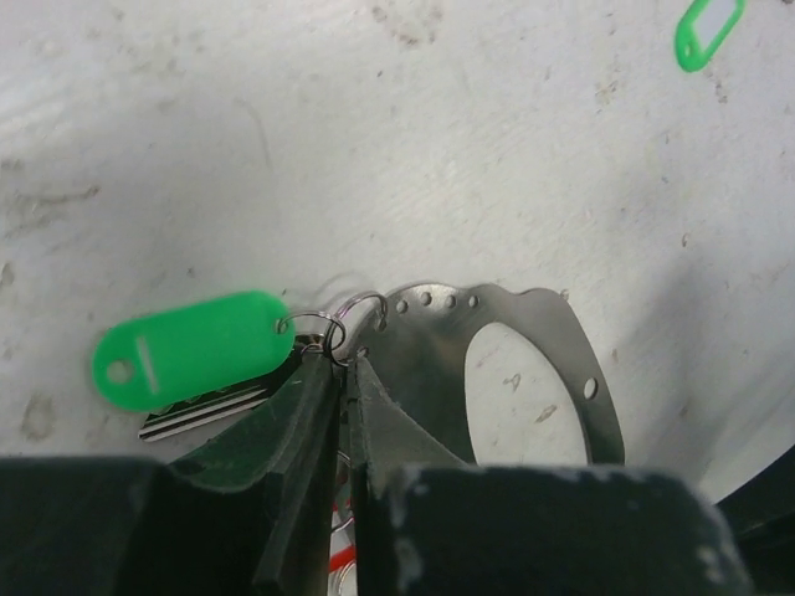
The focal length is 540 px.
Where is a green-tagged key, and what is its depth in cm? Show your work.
Pixel: (186, 352)
Endpoints: (92, 380), (278, 324)
Span in the image = sqrt((278 - 92)**2 + (380 - 324)**2) = 194 px
Actual span ~ 4.5 cm
Depth = focal length * actual span / span in the image = 540 * 4.5 / 194 = 12.5 cm
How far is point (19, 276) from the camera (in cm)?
11.4
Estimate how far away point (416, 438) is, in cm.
8.6
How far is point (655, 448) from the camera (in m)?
0.246
